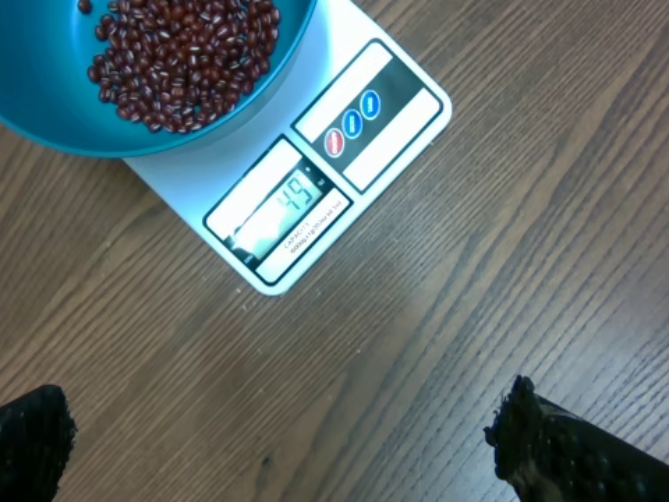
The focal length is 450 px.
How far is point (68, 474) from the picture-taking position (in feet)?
0.881

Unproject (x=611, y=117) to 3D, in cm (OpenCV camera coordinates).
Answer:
(15.6, -7.6, 27.1)

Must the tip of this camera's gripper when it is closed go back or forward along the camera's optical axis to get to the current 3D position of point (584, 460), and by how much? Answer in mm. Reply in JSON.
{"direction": "back", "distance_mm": 19}

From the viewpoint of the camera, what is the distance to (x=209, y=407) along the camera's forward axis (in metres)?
0.269

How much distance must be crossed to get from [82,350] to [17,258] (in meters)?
0.073

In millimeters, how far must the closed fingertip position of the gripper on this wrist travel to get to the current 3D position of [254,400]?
187

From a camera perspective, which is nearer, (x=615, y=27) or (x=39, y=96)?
(x=39, y=96)

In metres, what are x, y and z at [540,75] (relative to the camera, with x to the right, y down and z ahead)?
(0.118, -0.101, 0.271)

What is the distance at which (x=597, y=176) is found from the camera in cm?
27.0

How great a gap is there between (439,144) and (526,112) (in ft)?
0.171

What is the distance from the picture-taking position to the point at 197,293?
27.0 centimetres

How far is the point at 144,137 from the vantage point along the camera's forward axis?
22.6 cm

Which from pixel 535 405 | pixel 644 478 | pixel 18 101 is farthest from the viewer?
pixel 18 101

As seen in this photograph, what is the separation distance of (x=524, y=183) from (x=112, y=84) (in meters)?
0.236

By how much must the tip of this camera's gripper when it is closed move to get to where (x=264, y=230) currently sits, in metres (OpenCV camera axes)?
(-0.030, -0.045, 0.159)

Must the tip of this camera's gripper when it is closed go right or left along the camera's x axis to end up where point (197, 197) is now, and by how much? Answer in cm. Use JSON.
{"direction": "left", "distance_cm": 6.8}

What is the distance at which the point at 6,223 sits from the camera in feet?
0.890

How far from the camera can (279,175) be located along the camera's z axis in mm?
252

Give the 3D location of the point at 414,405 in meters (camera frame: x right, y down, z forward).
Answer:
(0.046, 0.090, 0.269)

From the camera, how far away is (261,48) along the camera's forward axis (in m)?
0.229

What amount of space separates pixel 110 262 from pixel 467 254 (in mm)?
216

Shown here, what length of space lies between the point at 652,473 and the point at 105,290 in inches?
10.91

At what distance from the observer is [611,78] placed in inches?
10.66

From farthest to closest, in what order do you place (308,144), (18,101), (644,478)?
(308,144)
(18,101)
(644,478)

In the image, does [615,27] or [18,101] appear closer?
[18,101]

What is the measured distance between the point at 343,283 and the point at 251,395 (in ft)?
0.286

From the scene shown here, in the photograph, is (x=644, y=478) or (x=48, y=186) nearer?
(x=644, y=478)
